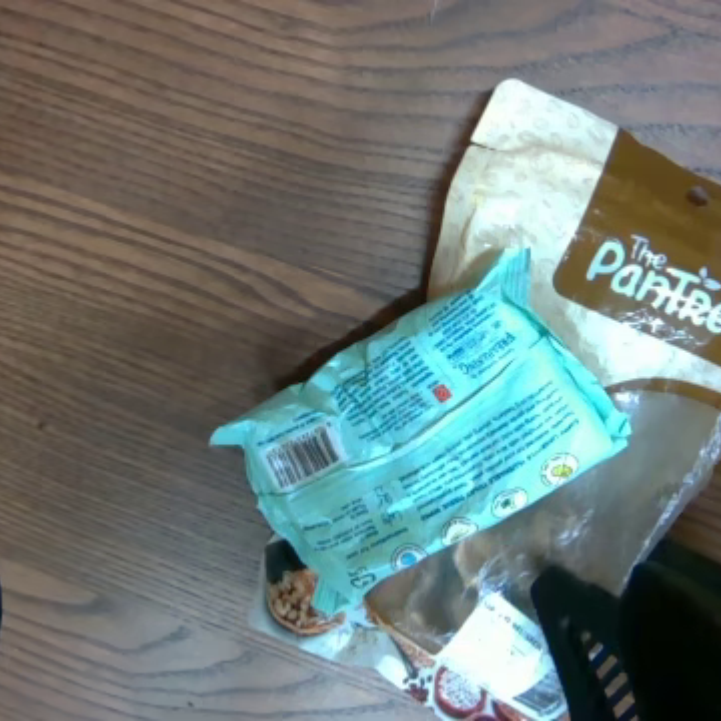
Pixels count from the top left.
(1) For my lab report, what is the width of the teal packet? Spell it out.
Solution: seven centimetres
(2) how long is the thing, the teal packet
Spell it out.
Solution: eleven centimetres
